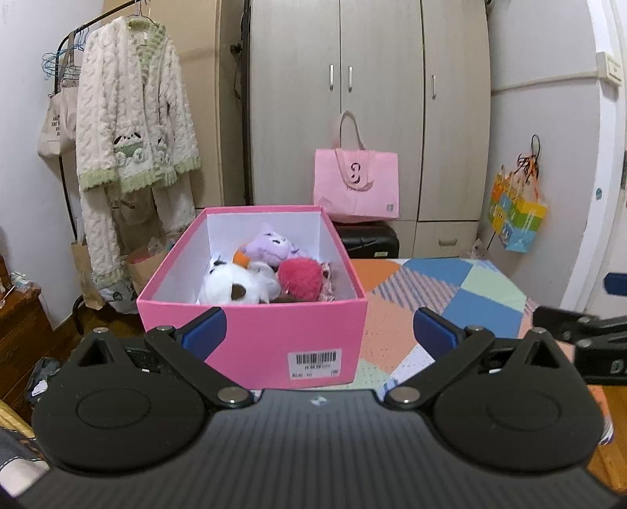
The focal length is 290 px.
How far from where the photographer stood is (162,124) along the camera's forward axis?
0.954 metres

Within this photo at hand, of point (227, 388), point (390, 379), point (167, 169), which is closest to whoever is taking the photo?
point (227, 388)

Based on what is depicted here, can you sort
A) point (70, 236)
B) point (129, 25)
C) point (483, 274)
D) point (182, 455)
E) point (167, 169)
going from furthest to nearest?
point (70, 236) > point (167, 169) > point (129, 25) > point (483, 274) > point (182, 455)

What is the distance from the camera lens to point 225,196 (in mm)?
1292

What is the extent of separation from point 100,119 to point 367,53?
0.986m

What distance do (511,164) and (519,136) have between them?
5.06 inches

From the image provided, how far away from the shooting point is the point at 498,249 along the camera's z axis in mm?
1119

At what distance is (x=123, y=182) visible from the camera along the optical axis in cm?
78.9

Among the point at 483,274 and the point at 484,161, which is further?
the point at 484,161

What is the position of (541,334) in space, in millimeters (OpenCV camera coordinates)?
(76, 31, 74)

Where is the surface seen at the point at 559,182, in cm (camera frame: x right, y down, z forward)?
(79.8, -19.6, 69.8)

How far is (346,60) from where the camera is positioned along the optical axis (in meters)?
0.979

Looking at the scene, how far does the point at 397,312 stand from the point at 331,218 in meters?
0.702

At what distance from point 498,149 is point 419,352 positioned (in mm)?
1167

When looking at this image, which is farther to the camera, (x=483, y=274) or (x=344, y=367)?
(x=483, y=274)

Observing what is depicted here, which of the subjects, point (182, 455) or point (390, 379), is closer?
point (182, 455)

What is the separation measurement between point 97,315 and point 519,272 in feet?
6.858

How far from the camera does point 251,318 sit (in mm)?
230

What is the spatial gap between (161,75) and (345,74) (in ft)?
2.363

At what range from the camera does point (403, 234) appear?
1271 mm

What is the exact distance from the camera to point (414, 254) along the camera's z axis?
1.316 metres

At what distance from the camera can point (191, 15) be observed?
3.059ft

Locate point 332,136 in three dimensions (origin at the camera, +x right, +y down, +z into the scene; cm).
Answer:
(6.5, -41.4, 109.6)
